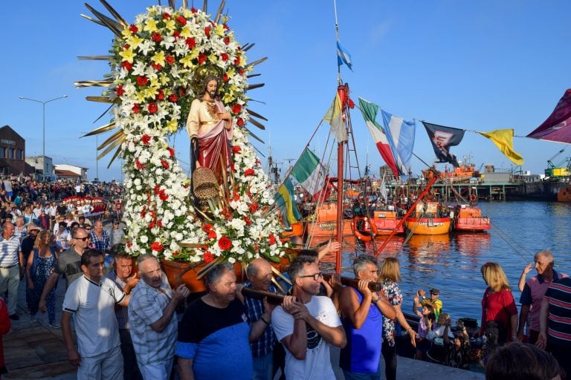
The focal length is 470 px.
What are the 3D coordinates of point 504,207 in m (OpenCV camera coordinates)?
(35.61, 2.84, 77.06)

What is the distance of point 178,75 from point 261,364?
4489 millimetres

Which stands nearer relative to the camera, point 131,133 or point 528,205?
point 131,133

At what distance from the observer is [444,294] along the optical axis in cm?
1919

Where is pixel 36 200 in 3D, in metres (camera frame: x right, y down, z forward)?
(-14.90, 0.64, 28.31)

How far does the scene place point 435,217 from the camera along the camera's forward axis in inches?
1581

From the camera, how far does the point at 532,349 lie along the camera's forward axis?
2094 millimetres

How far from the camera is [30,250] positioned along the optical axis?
33.8 feet

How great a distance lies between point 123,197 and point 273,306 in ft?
15.3

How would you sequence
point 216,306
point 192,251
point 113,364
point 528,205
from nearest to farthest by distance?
point 216,306, point 113,364, point 192,251, point 528,205

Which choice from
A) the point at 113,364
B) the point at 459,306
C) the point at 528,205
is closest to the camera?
the point at 113,364

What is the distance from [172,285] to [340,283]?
8.37 feet

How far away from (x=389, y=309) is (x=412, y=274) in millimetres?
20740

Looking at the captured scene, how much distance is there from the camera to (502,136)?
821cm

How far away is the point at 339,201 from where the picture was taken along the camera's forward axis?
6.69 metres

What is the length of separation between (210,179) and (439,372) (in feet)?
12.6

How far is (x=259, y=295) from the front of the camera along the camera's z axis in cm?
384

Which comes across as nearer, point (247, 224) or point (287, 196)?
point (247, 224)

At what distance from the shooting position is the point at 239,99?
7867 millimetres

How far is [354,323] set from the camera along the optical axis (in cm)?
411

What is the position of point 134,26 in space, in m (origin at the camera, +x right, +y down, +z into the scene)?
(-2.20, -2.40, 6.93)

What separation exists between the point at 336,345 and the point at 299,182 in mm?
7353

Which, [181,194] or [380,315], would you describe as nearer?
[380,315]
